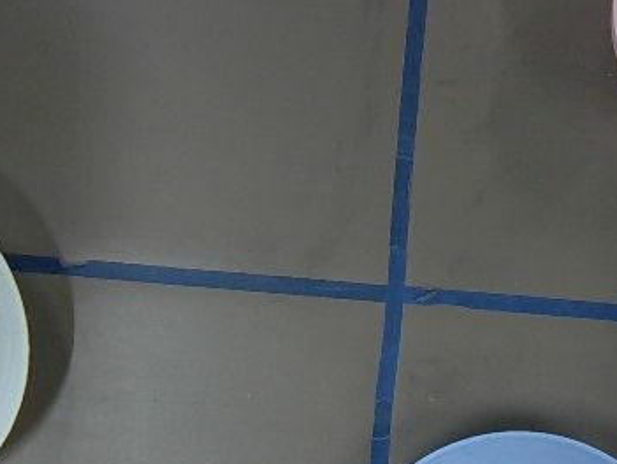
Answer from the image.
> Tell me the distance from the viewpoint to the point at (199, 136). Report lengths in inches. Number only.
18.7
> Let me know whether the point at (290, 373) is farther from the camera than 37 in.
no
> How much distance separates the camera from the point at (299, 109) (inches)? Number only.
18.5
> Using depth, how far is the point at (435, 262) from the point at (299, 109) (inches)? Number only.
4.5
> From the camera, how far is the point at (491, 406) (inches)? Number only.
18.1
